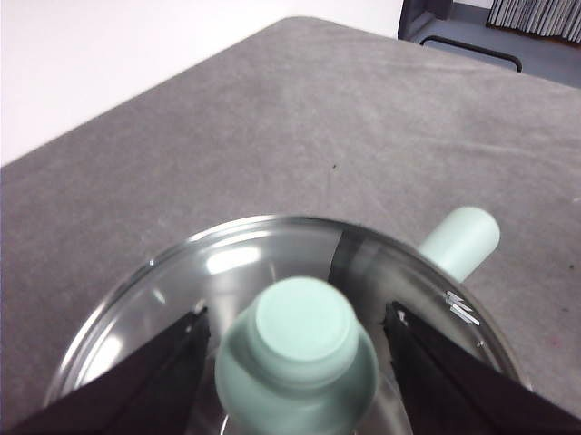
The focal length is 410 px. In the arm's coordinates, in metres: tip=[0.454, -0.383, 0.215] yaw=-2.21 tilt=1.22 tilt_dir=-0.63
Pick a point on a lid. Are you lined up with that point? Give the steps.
Lid: at (227, 263)
Spot straight below the gripper: (300, 316)
Gap right in the picture ~ -0.033 m
Gap up in the picture ~ 0.051 m
Picture right, in the arm's axes = (cos(yaw), sin(yaw)) = (cos(-2.21), sin(-2.21)) = (-0.597, -0.803)
Picture up, in the arm's axes = (-sin(yaw), cos(yaw)) = (0.803, -0.597)
Move = gap right * picture right + gap up * picture up = -0.033 * (-0.597, -0.803) + 0.051 * (0.803, -0.597) = (0.061, -0.004) m
Target = tip + move = (0.454, -0.383) + (0.061, -0.004) = (0.515, -0.387) m
Distance to move = sqrt(0.061**2 + (-0.004)**2) = 0.061 m
Lined up (within 0.02 m)? 0.061 >= 0.02, so no
